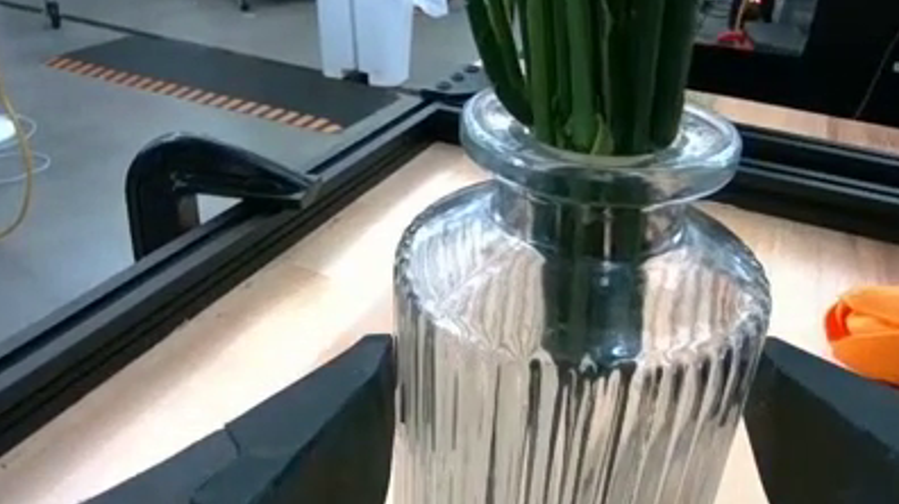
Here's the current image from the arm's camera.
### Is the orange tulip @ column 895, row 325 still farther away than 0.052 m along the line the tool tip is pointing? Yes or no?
Yes.

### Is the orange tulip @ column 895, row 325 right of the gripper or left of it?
Right.

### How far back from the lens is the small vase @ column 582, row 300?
0.091 m.

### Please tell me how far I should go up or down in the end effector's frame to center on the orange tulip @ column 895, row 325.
0.056 m down.

